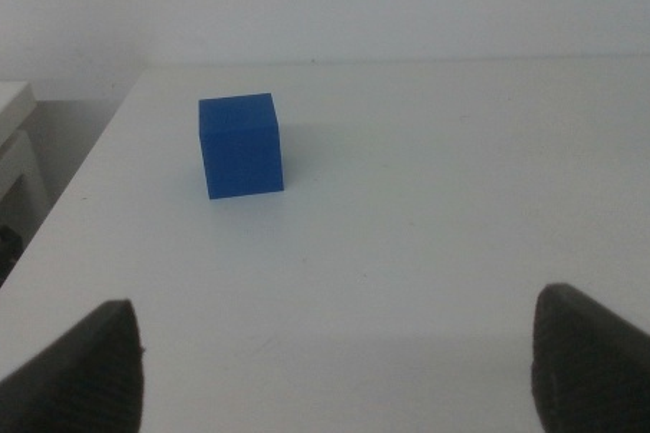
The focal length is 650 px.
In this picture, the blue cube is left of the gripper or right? left
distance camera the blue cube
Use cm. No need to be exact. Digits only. 42
